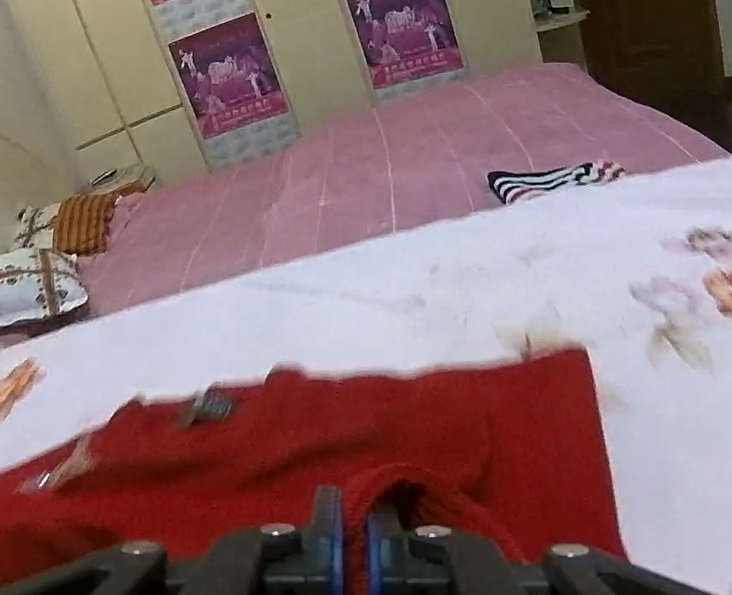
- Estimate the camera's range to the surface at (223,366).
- 17 inches.
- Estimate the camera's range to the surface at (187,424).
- 15 inches.
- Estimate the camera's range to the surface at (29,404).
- 19 inches.
